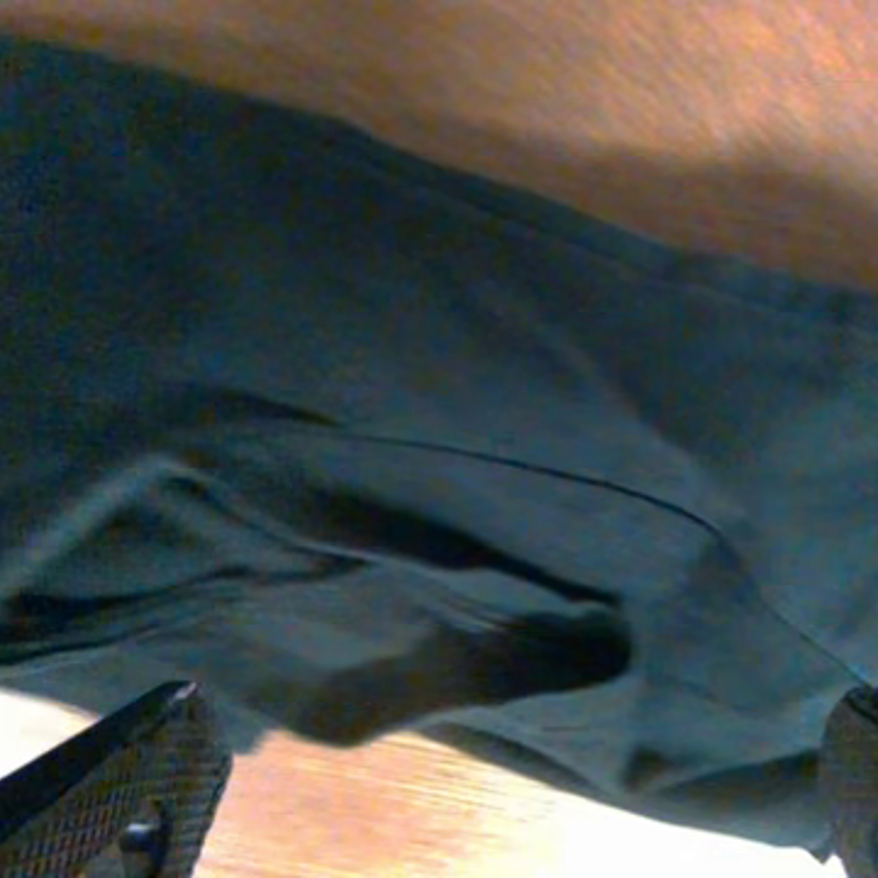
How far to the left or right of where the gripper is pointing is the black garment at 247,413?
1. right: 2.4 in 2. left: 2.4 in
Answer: 2. left: 2.4 in
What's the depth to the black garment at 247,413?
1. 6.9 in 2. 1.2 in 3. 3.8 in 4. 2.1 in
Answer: 1. 6.9 in
